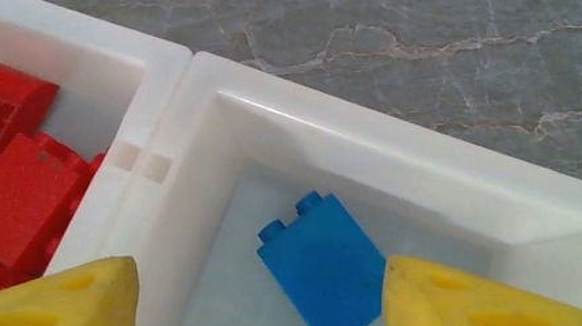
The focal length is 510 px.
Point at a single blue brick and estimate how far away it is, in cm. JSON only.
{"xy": [323, 266], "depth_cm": 16.1}
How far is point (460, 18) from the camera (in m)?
0.228
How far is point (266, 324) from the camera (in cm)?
18.7
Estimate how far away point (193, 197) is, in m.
0.151
